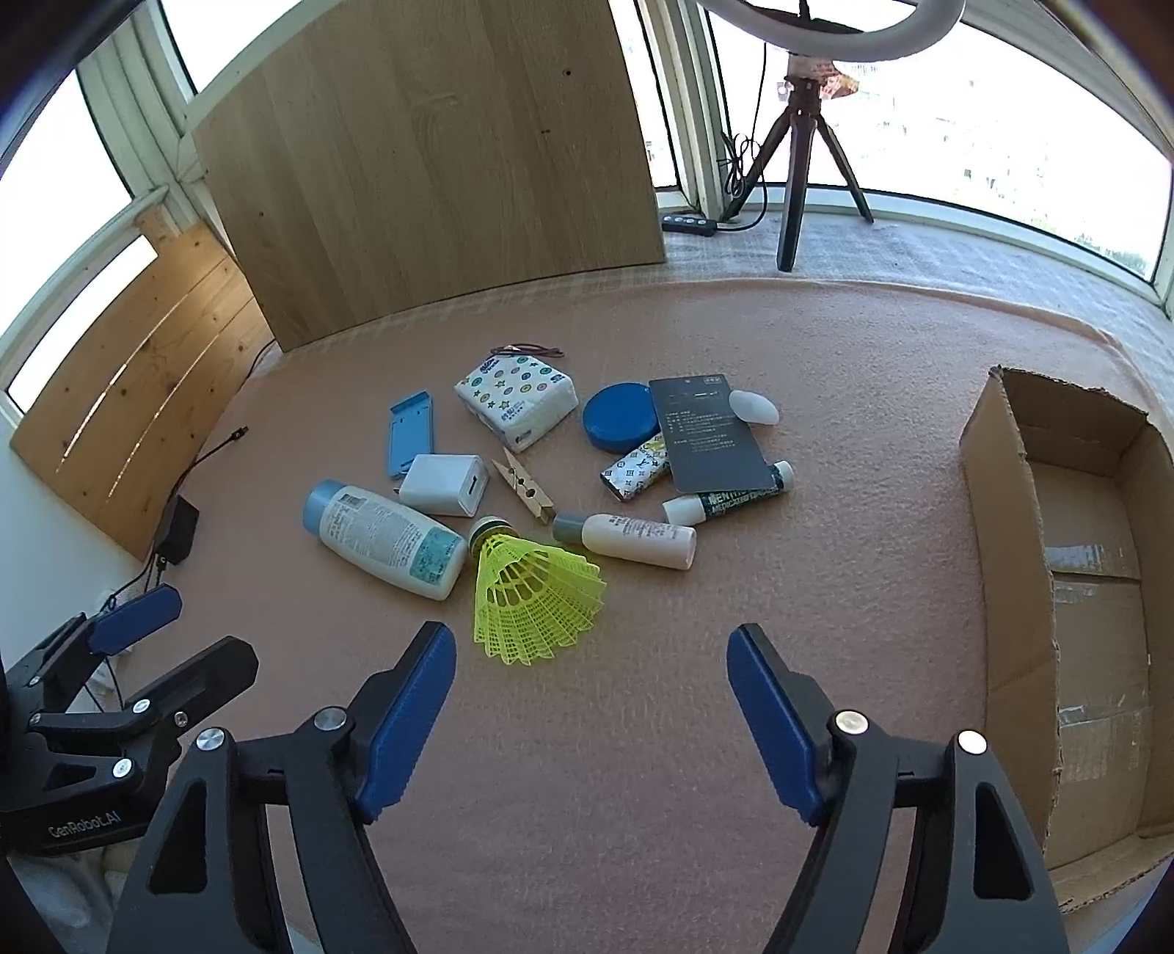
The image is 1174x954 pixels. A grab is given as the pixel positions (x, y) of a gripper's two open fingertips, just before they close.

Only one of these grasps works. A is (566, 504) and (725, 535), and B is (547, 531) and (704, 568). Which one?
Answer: B

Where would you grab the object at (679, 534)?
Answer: [[548, 523], [709, 562]]

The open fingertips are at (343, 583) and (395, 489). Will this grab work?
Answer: Yes

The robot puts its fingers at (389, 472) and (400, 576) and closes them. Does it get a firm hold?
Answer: No

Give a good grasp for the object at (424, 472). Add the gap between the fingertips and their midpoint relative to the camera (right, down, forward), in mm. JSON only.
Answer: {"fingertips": [[360, 604], [396, 483]], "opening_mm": 90, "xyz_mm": [-136, 19, 269]}

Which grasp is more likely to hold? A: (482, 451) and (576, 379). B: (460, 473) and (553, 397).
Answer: A

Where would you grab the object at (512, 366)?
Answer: [[473, 436], [564, 365]]

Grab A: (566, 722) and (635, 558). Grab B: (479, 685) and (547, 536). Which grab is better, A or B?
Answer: B

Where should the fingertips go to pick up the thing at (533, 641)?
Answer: [[481, 671], [597, 551]]

